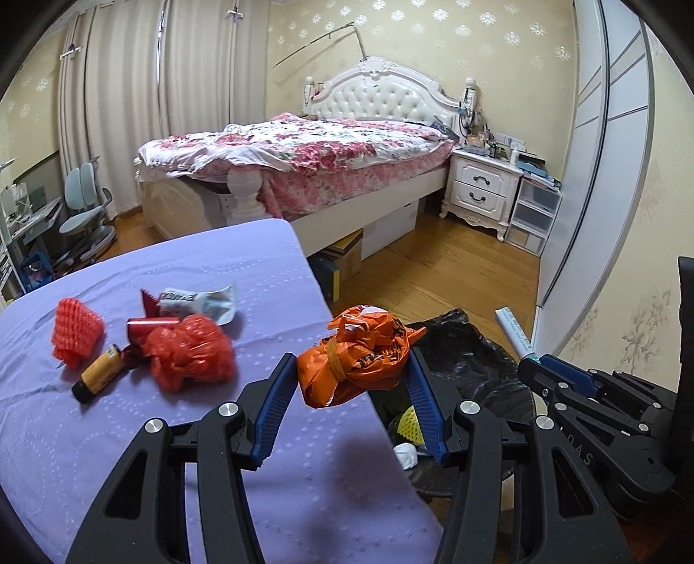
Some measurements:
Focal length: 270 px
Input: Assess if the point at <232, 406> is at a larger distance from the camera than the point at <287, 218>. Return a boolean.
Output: false
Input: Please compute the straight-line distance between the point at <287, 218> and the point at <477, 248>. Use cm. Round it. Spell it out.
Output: one hundred thirty-one centimetres
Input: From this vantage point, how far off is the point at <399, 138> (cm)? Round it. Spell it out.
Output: one hundred twenty-two centimetres
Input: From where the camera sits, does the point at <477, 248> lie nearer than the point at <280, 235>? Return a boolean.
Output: false
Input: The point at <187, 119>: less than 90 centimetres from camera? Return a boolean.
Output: false
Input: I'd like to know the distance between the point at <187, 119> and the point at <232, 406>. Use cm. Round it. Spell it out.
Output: three hundred eleven centimetres
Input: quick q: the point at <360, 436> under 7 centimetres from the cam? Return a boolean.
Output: false
